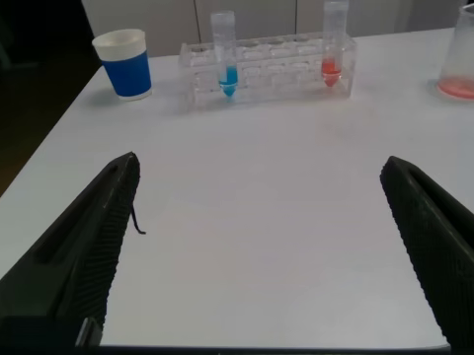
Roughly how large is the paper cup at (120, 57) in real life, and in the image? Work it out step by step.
Physical size ≈ 10.5 cm
Opposite edges: (117, 31), (126, 99)
Size in pixels = √((126 − 117)² + (99 − 31)²) = 69 px
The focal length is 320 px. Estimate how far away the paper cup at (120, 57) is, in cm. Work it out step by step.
Distance from the camera = focal length × physical size / size in pixels = 320 × 10.5 / 69 = 48.7 cm
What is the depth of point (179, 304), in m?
0.241
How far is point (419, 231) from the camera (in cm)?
9.2
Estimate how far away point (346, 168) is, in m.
0.342
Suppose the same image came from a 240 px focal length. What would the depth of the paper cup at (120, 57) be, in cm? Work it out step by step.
Distance from the camera = focal length × physical size / size in pixels = 240 × 10.5 / 69 = 36.5 cm
